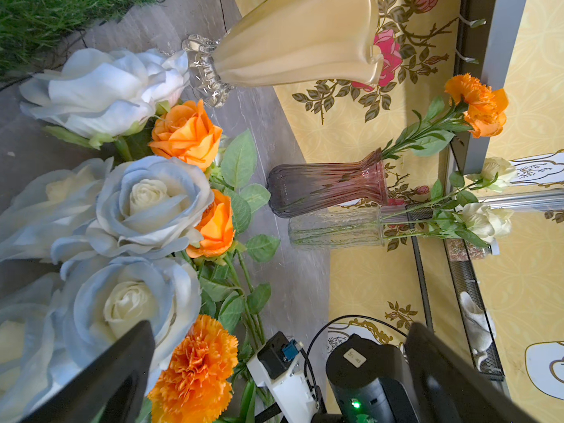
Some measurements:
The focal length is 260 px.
Operator: In a horizontally flipped copy of this photo, is the marigold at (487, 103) to the right or left of the purple vase?
Robot: Left.
Operator: After rotating the image a quarter turn to the right, would the marigold sit above or below the purple vase?
Robot: Below.
Operator: If the marigold is ranked as more distant from the camera than the purple vase, is that ranking correct or wrong?
Robot: Wrong.
Operator: Leaving out the nearer of the purple vase and the marigold to the camera, is the marigold the one left?
Robot: No.
